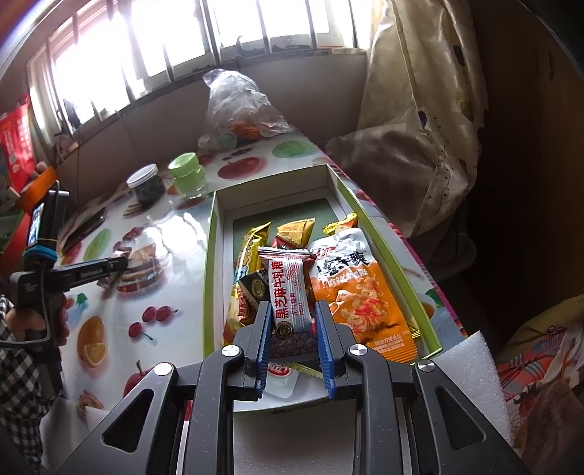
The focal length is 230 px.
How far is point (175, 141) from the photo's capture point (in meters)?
0.542

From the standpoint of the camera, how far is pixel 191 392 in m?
0.061

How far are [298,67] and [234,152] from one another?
33.1 centimetres

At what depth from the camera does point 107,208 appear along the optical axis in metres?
0.428

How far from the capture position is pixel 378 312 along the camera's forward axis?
5.18 inches

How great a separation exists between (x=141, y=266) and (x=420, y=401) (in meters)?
0.317

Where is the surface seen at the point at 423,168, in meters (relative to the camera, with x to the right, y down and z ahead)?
(0.329, -0.199, 0.465)

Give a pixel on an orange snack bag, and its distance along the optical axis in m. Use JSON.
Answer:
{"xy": [361, 303], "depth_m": 0.138}

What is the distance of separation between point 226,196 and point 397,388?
0.881 feet

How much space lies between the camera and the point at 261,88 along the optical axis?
510 millimetres

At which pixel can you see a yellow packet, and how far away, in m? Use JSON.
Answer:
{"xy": [295, 228], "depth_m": 0.207}

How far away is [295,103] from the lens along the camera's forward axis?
1.824ft

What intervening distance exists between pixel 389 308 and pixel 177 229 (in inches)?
11.21

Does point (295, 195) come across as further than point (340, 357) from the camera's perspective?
Yes

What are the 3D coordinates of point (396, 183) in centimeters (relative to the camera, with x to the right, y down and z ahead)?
(26.5, -16.3, 50.5)

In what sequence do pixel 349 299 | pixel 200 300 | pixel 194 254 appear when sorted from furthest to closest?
1. pixel 194 254
2. pixel 200 300
3. pixel 349 299

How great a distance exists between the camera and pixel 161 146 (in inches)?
21.17

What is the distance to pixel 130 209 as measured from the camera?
384mm

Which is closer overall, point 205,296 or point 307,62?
point 205,296
